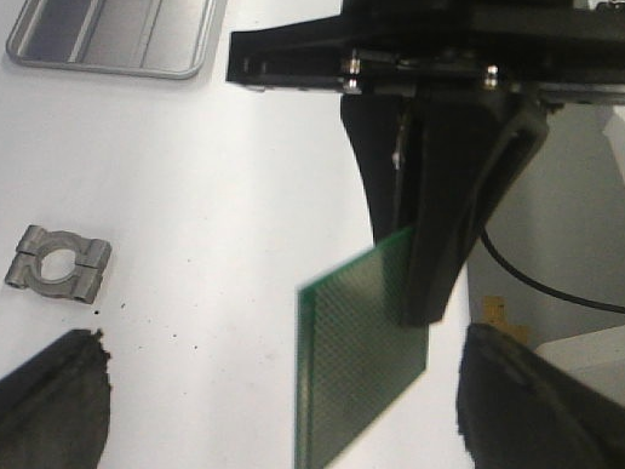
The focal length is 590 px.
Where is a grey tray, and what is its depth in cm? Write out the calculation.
Position in the image: (107, 19)
Edges: (16, 22), (211, 22)
Size in the image = 211 - 16 = 195 px
Real size ≈ 14.6 cm
Distance = focal length · real size / size in the image = 590 · 14.6 / 195 = 44.2 cm
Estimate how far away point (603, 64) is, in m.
0.157
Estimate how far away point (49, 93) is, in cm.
42.9
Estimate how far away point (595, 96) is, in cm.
16.3
